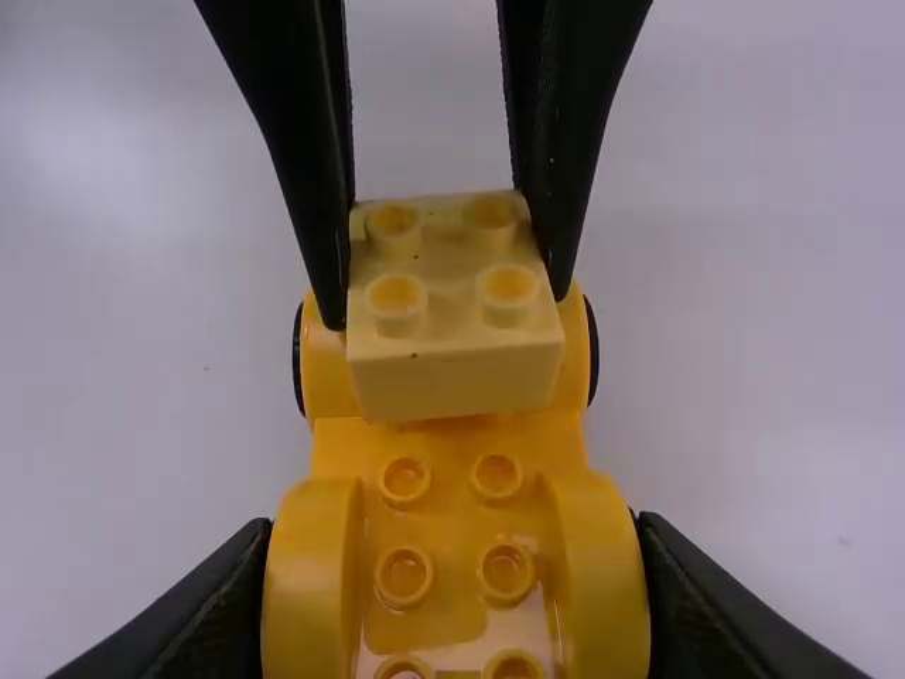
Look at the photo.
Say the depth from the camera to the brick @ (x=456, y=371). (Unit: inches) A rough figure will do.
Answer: 3
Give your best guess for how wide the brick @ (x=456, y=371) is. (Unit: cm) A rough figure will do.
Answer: 3
